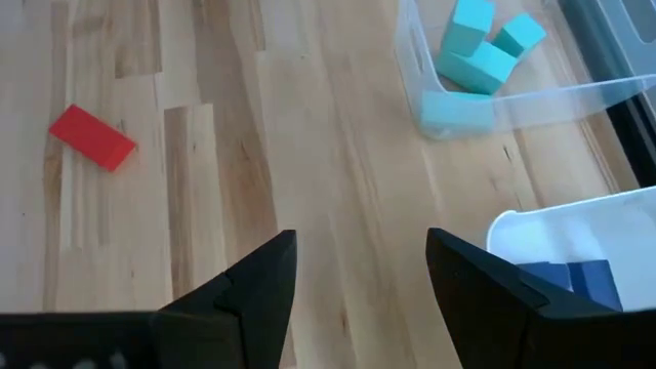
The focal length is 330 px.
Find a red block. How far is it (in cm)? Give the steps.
Position in the image: (78, 128)
Edge pixels: (61, 116), (124, 158)
Size in the image = √((124 − 61)² + (158 − 116)²) = 76 px
Actual size ≈ 6.6 cm
Distance from the camera = focal length × actual size / size in the image = 330 × 6.6 / 76 = 28.7 cm
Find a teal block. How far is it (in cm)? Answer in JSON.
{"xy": [479, 72], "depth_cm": 28.9}
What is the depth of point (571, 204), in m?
0.259
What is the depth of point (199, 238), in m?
0.269
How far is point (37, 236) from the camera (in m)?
0.266
